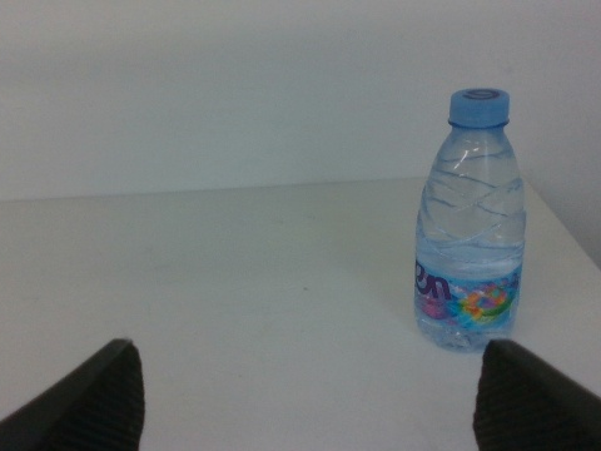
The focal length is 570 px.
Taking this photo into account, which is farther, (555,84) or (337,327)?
(555,84)

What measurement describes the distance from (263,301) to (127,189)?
29.2 cm

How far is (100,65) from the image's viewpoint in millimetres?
592

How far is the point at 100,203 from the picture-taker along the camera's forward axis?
64.6 cm

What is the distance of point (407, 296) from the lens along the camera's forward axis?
450 millimetres

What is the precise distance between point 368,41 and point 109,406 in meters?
0.537

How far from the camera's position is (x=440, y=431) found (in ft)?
1.081

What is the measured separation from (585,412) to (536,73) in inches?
22.28

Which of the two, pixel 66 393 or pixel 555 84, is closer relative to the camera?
pixel 66 393

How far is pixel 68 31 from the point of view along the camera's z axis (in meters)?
0.575

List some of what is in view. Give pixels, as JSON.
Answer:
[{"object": "water bottle", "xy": [470, 226]}]

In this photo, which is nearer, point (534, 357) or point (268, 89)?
point (534, 357)

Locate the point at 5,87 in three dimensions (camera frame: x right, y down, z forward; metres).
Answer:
(-0.318, -0.149, 0.604)

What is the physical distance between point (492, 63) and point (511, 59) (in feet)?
0.059

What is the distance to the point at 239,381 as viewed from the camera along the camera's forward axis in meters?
0.374

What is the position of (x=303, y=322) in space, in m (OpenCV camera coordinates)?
(0.002, 0.073, 0.427)

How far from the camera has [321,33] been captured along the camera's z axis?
0.574m

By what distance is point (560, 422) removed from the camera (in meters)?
0.088
